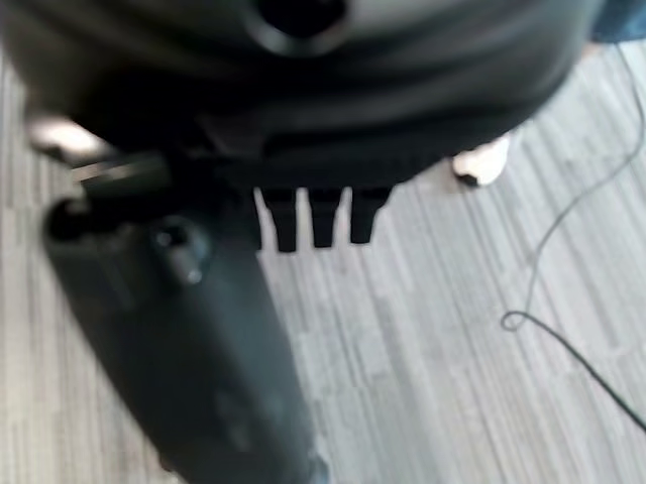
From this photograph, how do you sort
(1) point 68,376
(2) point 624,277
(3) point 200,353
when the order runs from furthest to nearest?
(2) point 624,277
(1) point 68,376
(3) point 200,353

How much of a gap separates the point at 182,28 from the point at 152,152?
0.03 m

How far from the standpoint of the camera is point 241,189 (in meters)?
0.08

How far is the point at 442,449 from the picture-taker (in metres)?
0.55

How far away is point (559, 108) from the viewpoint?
825mm

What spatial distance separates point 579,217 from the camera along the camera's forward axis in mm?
739

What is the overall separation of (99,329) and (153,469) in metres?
0.57

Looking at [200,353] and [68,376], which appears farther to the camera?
[68,376]

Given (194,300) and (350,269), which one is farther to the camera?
(350,269)

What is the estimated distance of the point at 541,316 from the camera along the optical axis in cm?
65.8

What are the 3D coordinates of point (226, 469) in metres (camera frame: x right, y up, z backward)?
(-0.031, -0.070, -0.098)

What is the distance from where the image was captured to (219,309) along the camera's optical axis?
7.8 centimetres

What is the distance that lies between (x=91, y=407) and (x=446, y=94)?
665mm

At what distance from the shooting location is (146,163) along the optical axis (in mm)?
62

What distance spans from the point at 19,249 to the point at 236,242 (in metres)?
0.71

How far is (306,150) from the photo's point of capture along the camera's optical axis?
62 millimetres

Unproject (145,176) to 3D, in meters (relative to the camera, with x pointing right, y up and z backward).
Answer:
(-0.036, 0.016, -0.063)

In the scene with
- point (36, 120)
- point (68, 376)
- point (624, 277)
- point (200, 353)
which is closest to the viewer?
point (36, 120)

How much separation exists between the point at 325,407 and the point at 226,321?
536 mm

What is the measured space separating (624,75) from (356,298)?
1082mm

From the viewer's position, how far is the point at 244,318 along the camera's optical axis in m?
0.09

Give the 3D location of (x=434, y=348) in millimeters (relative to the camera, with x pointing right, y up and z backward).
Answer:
(227, -192, -609)

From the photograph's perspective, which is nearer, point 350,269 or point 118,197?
point 118,197
